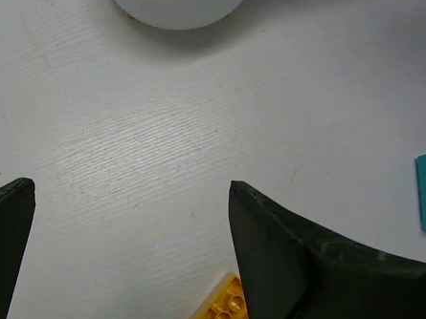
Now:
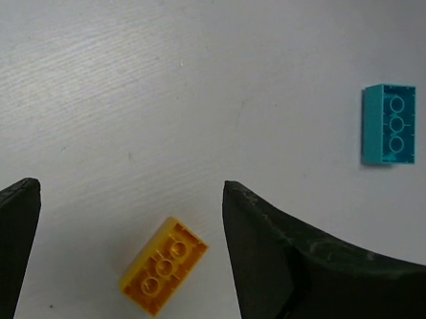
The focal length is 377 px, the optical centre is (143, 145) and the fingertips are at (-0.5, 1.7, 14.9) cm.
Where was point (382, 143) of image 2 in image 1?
out of view
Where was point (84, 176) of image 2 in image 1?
[152, 231]
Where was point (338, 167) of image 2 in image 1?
[397, 234]
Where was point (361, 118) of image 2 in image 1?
[416, 186]
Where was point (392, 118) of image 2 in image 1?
out of view
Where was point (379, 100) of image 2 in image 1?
out of view
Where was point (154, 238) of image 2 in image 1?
[215, 291]
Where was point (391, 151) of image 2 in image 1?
out of view
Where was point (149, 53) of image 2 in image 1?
[210, 127]
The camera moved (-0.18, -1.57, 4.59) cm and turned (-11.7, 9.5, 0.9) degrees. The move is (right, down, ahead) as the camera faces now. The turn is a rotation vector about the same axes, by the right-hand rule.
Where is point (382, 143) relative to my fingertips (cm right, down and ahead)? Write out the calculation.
Same point in image 1: out of view, so can't triangulate
Depth by eye ≈ 29.5 cm
Right of the camera ≈ 19.0 cm
Down from the camera ≈ -0.1 cm
From the fingertips = (right, down, depth) - fingertips = (19.0, -0.1, 29.5) - (-0.5, 1.7, 14.9) = (19.5, -1.8, 14.6) cm
Between the fingers? no
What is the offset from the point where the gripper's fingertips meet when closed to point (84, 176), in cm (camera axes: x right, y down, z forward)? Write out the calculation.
Same point in image 1: (152, 231)
Lens distortion: small
Corrected for the turn = (152, 231) rotated by (11.7, -9.5, -0.9) degrees = (90, 153)
Disparity in y = 153 - 176 = -23 px
Pixels from centre = 153 - 145 = 8 px
Depth = (focal length · move down - pixels from centre · move ahead) / disparity = (377 · (-1.57) - 8 · 4.59) / (-23) = (-591.89 - 36.72) / (-23) = -628.61 / (-23) = 27.3 cm
Right of the camera = (x - centre x) · depth / focal length = (84 - 143) · 27.3 / 377 = -4.3 cm
Down from the camera = (y - centre y) · depth / focal length = (176 - 145) · 27.3 / 377 = 2.2 cm
From the fingertips = (right, down, depth) - fingertips = (-4.3, 2.2, 27.3) - (-0.5, 1.7, 14.9) = (-3.8, 0.5, 12.4) cm
Between the fingers? no
